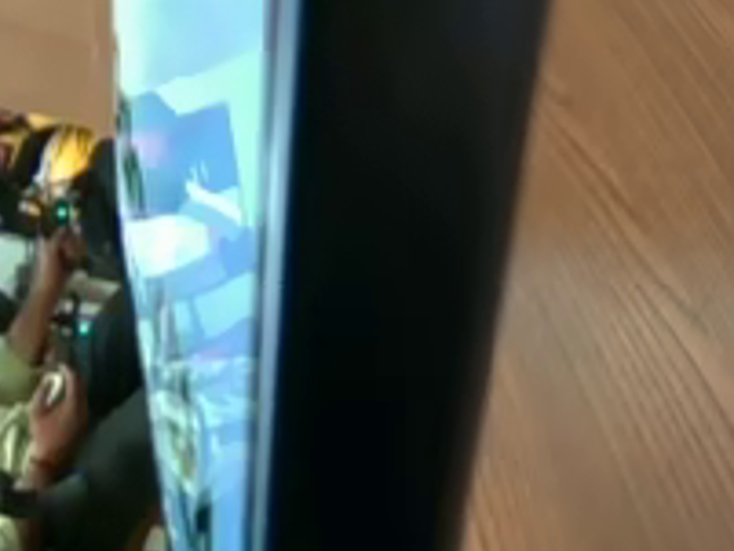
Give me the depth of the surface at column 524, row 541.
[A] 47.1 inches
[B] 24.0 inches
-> B
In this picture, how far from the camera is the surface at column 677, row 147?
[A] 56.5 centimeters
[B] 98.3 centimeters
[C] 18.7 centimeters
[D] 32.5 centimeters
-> A
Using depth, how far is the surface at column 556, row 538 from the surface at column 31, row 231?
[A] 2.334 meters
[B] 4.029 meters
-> A
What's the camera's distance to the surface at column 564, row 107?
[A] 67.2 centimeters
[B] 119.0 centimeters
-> A
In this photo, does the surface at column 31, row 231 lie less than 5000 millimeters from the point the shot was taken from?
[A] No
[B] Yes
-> B
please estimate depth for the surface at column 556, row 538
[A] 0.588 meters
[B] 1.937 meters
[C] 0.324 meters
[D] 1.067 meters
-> A
